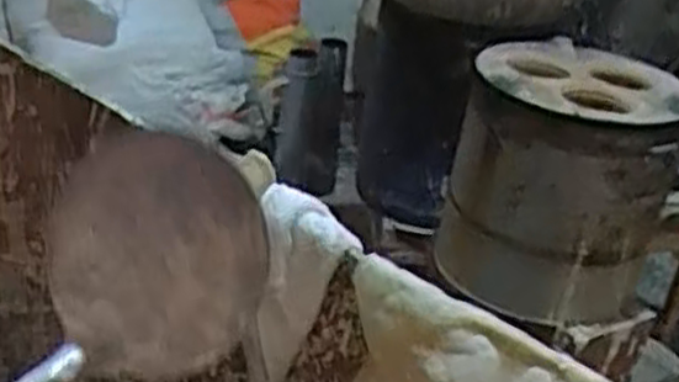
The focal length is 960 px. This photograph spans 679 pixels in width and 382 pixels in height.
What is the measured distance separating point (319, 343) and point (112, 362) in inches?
18.10

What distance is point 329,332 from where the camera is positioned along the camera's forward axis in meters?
0.813

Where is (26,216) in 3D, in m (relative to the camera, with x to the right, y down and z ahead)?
(-0.380, 0.030, 1.144)

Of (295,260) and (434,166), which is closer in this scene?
(295,260)

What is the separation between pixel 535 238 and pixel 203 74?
4.923ft

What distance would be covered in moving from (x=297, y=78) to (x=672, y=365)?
1352 millimetres

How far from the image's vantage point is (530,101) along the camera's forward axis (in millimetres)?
1635

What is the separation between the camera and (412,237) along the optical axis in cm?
211.4

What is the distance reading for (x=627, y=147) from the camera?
1.559 metres

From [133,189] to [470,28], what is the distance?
1.528 meters

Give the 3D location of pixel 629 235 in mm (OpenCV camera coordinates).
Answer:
(486, 77, 1666)

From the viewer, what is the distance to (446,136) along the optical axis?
78.26 inches

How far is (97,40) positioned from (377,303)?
6.752ft

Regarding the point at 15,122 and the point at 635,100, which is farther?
the point at 635,100

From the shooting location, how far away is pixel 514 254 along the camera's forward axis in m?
1.695

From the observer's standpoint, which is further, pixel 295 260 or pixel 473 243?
pixel 473 243

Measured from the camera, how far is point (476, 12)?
1.849 meters

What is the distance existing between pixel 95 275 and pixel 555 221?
4.311ft

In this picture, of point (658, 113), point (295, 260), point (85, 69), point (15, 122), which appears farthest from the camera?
point (85, 69)

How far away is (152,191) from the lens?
1.257ft

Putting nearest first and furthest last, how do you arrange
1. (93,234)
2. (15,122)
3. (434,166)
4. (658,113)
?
1. (93,234)
2. (15,122)
3. (658,113)
4. (434,166)

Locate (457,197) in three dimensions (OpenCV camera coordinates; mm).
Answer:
(230, 14, 1903)

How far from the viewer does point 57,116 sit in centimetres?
106.1
